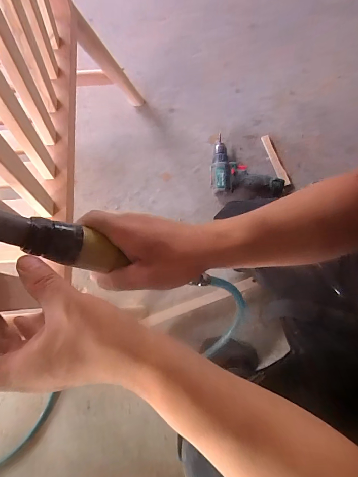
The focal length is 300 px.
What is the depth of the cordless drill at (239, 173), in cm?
85.0
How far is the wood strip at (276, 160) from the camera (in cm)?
86.1
